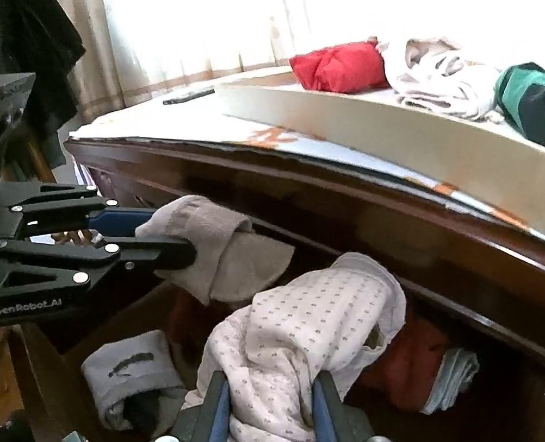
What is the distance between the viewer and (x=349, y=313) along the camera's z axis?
0.123 m

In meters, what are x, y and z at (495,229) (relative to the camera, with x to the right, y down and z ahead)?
(0.090, -0.001, 0.113)

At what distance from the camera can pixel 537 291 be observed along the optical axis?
9.7cm

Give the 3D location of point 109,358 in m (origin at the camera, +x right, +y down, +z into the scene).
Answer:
(-0.135, 0.107, 0.231)

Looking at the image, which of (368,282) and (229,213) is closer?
(368,282)

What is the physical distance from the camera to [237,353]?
0.114 metres

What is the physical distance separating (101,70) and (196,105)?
135.5cm

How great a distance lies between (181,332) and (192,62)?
981 millimetres

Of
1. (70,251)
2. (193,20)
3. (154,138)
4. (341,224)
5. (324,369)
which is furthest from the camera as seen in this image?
(193,20)

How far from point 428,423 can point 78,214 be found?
0.877 ft

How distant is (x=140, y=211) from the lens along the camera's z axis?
0.636ft

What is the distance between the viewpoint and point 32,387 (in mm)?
154

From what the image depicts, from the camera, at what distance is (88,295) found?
0.406ft

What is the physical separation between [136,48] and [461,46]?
51.49 inches

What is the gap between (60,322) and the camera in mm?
274

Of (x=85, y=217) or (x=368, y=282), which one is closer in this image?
(x=368, y=282)

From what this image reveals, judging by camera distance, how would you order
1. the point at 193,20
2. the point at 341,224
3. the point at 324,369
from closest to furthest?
the point at 324,369 < the point at 341,224 < the point at 193,20

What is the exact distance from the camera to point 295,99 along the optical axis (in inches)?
8.76

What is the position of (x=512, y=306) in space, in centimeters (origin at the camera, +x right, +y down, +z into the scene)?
(10.1, 3.0, 11.0)

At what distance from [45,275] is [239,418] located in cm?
10.0

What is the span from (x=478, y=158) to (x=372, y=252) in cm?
7.4

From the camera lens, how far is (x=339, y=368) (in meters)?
0.113
